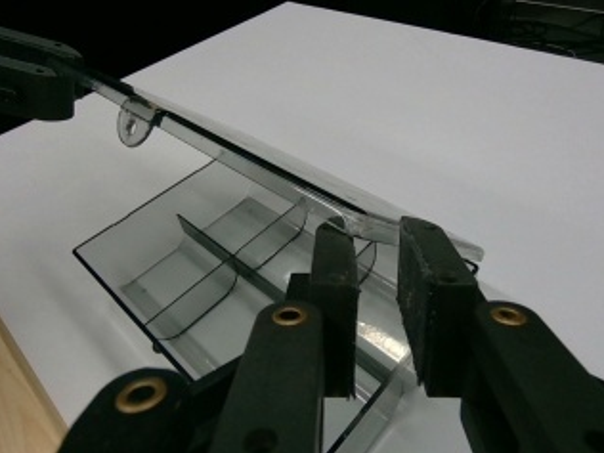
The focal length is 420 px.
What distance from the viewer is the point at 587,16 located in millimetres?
1767

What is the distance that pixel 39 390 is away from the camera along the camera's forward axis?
260 mm

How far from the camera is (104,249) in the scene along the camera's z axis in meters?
0.25

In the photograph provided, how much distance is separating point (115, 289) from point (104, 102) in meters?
0.29

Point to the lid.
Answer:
(241, 159)

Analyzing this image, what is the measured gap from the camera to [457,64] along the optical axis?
42.0 centimetres

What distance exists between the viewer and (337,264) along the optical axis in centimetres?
8.2

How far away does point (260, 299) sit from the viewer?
251 millimetres

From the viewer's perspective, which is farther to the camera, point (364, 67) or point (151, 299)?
point (364, 67)

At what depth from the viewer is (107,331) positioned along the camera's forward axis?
0.26m

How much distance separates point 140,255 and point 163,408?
234mm

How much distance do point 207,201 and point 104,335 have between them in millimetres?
103

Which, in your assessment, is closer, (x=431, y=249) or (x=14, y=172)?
(x=431, y=249)

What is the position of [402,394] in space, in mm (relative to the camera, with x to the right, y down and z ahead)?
(48, 80, 193)

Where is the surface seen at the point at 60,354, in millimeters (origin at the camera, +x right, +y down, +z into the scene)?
(-137, 73, 250)

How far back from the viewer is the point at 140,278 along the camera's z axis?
0.917 feet

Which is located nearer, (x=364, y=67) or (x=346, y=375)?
(x=346, y=375)

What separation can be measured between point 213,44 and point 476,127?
1.215 ft
